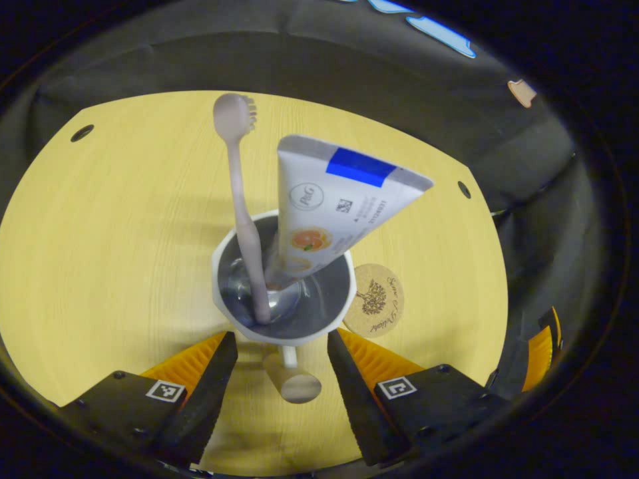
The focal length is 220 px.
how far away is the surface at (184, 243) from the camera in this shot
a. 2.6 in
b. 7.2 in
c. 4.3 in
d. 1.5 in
b.

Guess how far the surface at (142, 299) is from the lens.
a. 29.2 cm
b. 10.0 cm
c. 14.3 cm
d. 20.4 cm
c.

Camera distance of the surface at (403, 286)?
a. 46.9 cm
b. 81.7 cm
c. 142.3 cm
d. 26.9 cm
d.

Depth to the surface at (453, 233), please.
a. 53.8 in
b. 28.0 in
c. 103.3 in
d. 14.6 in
d.

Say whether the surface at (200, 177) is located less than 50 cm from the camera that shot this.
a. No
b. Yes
b.

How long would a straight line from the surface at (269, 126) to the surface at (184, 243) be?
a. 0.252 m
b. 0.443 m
a.

